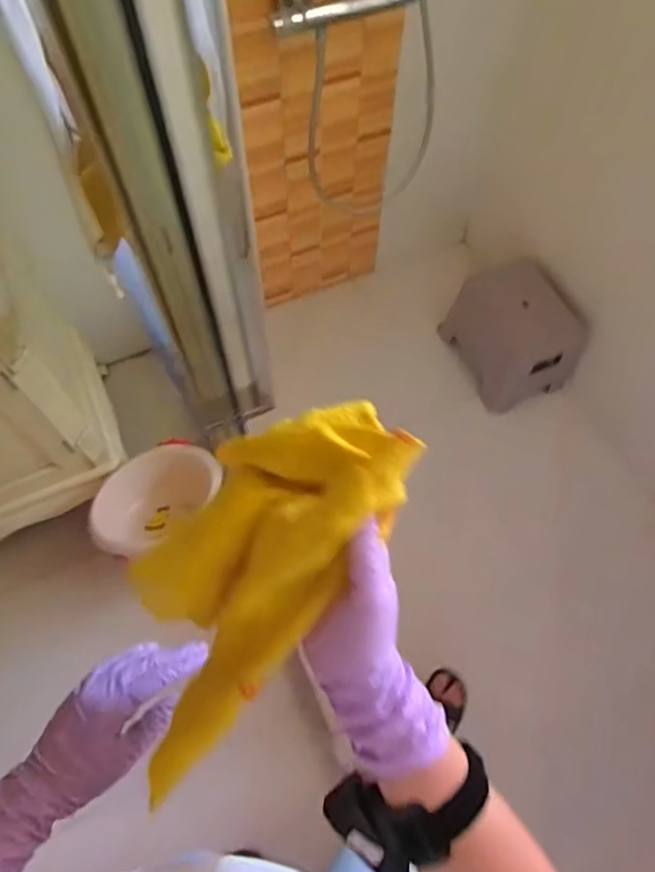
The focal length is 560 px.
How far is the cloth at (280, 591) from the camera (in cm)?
36.0
